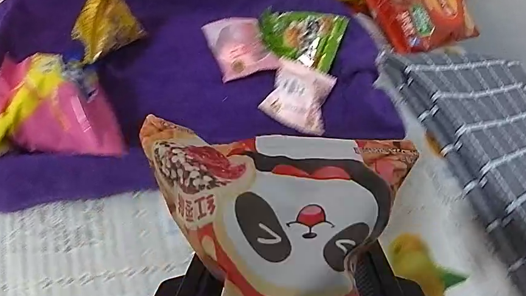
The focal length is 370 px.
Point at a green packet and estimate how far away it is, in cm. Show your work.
Location: (305, 37)
Endpoints: (260, 17), (339, 47)
Size in pixels = sqrt((339 - 260)^2 + (47 - 17)^2) = 85 px
True size: about 7.9 cm
Depth = focal length * true size / size in pixels = 370 * 7.9 / 85 = 34.4 cm
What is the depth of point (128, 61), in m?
0.30
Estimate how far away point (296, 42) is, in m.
0.33
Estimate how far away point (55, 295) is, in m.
0.18
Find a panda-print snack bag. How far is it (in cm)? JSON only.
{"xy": [284, 217], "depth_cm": 7.6}
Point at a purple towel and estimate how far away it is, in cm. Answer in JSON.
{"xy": [174, 89], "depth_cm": 29.5}
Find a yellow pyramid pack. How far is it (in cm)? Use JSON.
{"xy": [107, 22], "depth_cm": 24.9}
